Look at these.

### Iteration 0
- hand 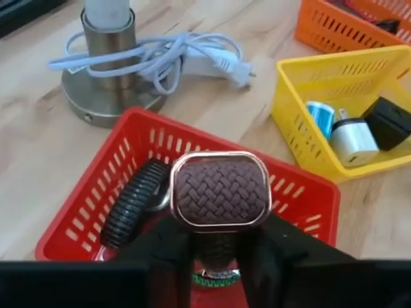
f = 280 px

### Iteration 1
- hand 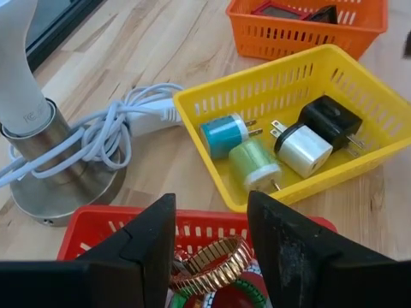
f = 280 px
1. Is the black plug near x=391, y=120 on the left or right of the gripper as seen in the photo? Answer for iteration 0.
Right
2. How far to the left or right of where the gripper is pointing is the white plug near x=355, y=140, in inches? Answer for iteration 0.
Right by 5.2 inches
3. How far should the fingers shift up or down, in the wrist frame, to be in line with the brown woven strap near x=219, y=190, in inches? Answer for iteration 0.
Up by 0.9 inches
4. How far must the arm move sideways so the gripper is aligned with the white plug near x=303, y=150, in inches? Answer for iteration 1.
Right by 3.1 inches
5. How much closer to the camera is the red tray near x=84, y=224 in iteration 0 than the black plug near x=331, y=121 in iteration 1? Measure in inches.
2.1 inches
